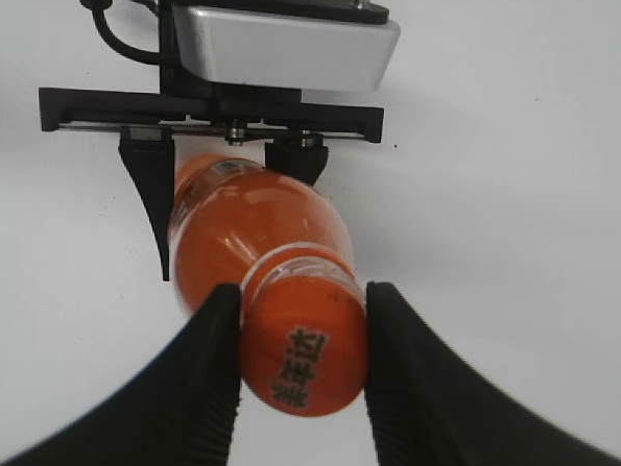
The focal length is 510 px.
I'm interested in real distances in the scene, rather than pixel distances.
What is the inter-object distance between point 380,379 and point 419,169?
289 millimetres

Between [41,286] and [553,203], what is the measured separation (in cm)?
37.0

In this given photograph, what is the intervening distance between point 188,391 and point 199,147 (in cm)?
26.6

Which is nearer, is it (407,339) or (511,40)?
(407,339)

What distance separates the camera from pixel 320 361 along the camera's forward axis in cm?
10.5

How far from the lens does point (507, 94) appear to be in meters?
0.378

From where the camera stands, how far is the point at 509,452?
61 mm

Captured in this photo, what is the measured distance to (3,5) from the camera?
0.295 metres

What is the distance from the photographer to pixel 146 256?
336 mm

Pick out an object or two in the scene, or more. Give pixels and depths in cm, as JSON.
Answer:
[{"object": "small round orange cap", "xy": [303, 354], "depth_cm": 10.5}]

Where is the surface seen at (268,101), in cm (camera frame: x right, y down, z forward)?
(-1.8, -5.8, 22.2)

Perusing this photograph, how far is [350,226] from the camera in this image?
36.6 centimetres

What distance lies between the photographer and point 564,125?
0.393 meters

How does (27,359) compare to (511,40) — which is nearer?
(27,359)

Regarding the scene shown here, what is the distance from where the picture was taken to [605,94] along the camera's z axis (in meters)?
0.397

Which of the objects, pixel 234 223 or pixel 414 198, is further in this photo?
pixel 414 198

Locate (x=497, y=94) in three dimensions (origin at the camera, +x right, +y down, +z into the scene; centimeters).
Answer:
(13.8, -10.2, 37.6)
